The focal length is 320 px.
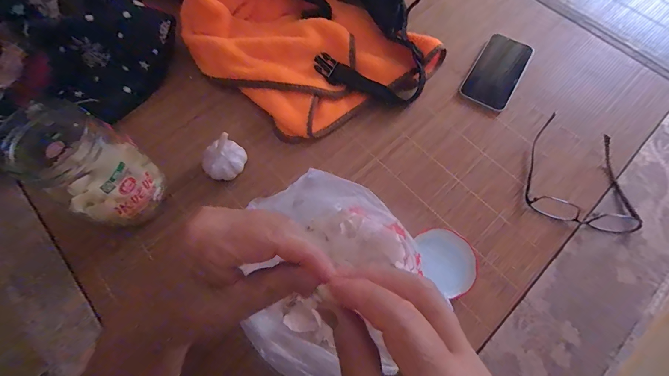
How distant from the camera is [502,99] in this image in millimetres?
481

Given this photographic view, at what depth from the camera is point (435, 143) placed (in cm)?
45.5

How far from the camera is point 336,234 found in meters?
0.364

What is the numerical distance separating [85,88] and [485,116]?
0.607 meters

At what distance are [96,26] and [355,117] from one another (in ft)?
1.303

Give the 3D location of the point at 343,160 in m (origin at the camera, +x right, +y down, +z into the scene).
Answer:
(0.013, -0.039, 0.447)

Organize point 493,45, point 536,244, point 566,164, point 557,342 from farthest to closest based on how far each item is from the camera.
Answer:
1. point 493,45
2. point 566,164
3. point 536,244
4. point 557,342

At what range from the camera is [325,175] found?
360 millimetres

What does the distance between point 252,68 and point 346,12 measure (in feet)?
0.622

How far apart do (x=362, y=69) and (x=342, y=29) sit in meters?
0.063

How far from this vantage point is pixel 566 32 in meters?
0.539

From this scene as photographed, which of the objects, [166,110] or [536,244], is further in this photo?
[166,110]

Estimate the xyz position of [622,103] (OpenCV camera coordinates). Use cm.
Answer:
(43.9, -12.9, 48.4)

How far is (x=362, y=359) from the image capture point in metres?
0.168

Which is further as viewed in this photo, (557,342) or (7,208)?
(7,208)

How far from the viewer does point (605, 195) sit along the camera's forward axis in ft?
1.395

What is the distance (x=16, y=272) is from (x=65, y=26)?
0.344 meters

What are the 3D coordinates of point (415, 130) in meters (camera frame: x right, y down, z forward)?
(0.119, -0.084, 0.462)

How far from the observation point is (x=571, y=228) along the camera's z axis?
40.1cm

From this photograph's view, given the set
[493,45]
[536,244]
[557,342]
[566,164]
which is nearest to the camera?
[557,342]

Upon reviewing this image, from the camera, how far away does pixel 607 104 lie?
19.02 inches

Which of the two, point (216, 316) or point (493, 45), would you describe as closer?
point (216, 316)

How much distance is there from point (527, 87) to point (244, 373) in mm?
554
